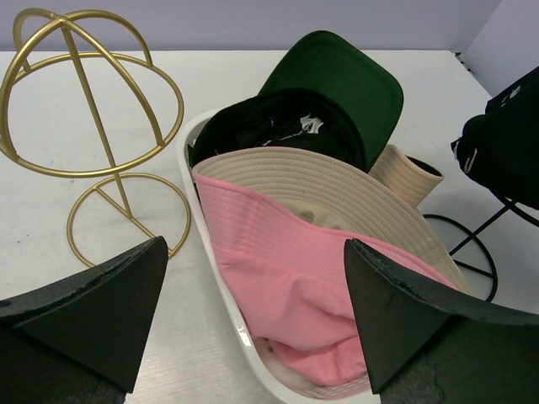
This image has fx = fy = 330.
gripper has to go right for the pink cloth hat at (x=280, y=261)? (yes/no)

yes

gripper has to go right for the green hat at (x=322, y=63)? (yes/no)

yes

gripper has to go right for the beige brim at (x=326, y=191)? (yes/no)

yes

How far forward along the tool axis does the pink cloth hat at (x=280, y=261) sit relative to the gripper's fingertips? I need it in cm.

The pink cloth hat at (x=280, y=261): 7.8 cm.

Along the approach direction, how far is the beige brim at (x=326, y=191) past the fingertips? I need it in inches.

Something like 6.4 in.

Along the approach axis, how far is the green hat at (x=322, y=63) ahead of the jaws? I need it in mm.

Approximately 310 mm.

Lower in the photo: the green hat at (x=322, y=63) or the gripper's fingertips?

In the photo, the gripper's fingertips appear lower than the green hat at (x=322, y=63).

